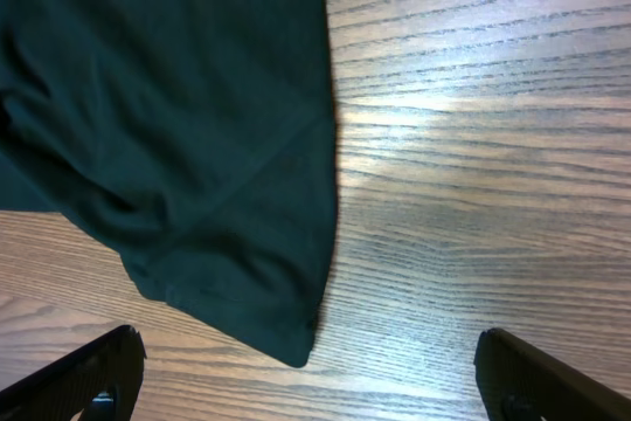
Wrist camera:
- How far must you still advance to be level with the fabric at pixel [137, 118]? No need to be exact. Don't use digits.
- Sixteen centimetres
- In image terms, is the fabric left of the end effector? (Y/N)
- Y
